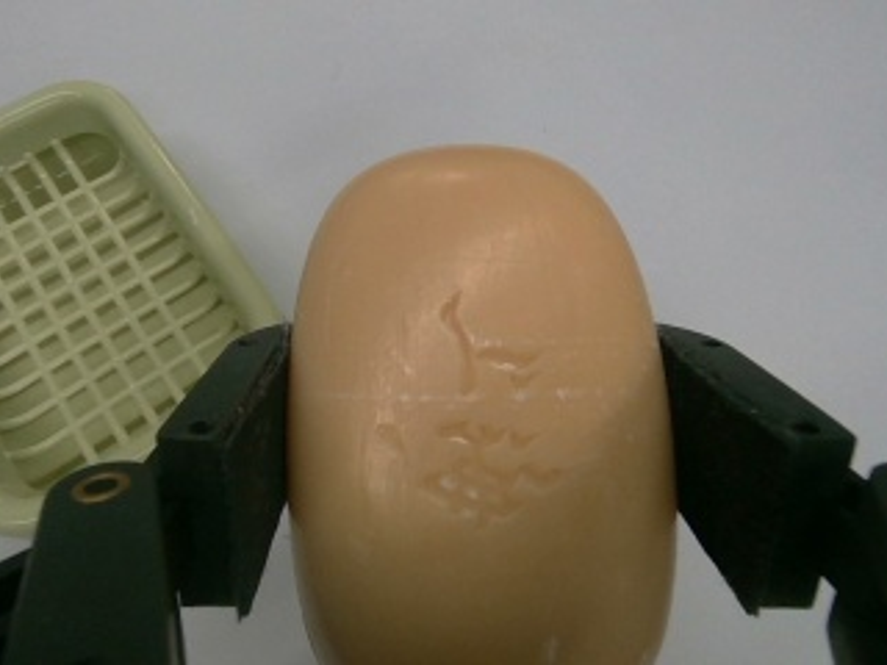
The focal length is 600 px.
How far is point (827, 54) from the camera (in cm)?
23.4
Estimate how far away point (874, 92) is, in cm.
22.7
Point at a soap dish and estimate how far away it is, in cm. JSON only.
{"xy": [59, 284], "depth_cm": 17.5}
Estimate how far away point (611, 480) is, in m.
0.075
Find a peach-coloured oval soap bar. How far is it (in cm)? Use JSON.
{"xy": [483, 505], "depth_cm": 7.2}
